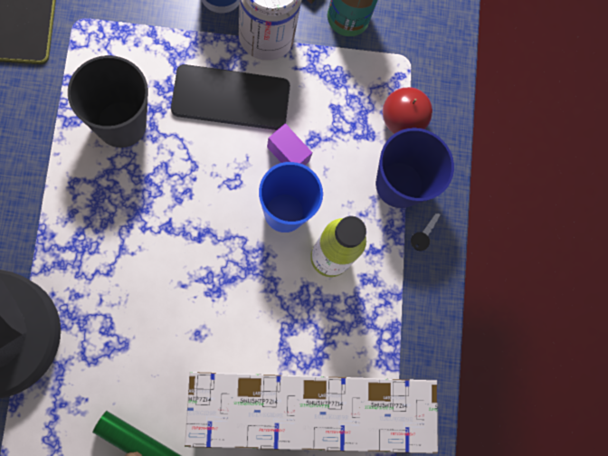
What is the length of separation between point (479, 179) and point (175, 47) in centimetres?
109.4

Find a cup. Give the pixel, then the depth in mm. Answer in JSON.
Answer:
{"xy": [110, 99], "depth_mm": 813}

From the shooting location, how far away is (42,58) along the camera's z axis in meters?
0.822

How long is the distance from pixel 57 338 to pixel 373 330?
0.356 metres

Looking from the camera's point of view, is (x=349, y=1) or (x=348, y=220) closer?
(x=348, y=220)

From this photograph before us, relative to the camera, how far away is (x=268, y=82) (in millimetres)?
846

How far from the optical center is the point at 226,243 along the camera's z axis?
803 mm

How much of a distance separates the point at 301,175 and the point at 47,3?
0.392 m

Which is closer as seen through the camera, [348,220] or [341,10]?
[348,220]

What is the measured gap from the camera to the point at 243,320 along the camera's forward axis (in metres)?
0.785

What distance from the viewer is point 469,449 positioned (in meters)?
1.598

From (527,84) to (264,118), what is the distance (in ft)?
3.980

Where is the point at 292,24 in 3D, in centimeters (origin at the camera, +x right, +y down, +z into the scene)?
(-1.3, -23.8, 79.6)

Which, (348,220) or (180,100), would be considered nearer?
(348,220)

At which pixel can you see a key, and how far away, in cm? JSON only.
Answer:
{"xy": [423, 235], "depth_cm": 82.9}

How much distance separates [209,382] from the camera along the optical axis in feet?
1.960

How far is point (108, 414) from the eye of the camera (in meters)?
0.727

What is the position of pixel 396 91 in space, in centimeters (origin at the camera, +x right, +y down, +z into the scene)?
(11.2, -16.4, 82.2)

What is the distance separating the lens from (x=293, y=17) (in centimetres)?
77.9
